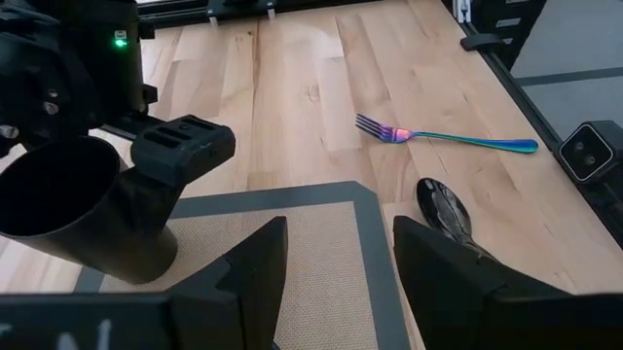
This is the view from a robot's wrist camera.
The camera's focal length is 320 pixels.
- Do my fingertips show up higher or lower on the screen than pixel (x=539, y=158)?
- Lower.
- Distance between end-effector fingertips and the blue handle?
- About 334 mm.
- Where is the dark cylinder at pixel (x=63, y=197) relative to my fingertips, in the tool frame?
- Left: 207 mm; down: 43 mm; forward: 127 mm.
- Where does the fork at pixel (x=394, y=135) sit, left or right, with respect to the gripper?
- Right.
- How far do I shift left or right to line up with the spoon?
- Right: 109 mm.
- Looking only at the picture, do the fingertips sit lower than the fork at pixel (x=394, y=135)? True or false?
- True.
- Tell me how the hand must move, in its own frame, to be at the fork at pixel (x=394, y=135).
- Right: 84 mm; down: 25 mm; forward: 271 mm.
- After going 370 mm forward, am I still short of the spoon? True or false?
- False.
